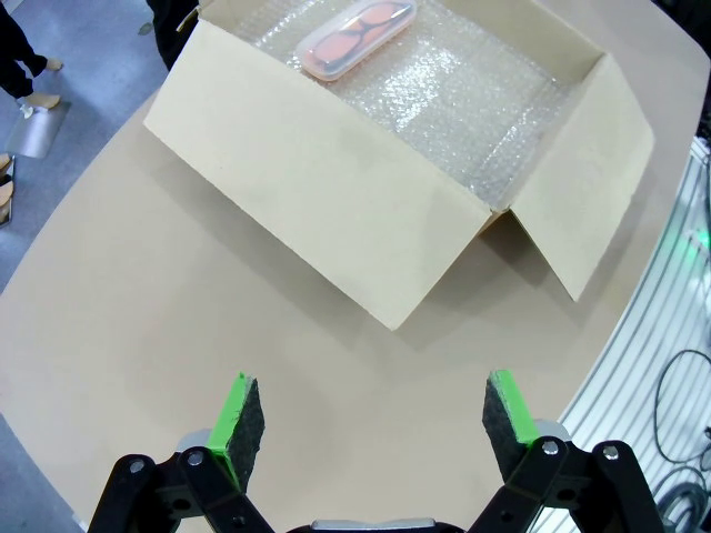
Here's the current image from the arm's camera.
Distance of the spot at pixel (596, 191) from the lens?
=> 322 millimetres
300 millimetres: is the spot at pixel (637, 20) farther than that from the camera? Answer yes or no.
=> yes
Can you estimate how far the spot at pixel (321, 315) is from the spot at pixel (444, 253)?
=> 138 millimetres
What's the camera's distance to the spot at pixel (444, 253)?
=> 308 millimetres
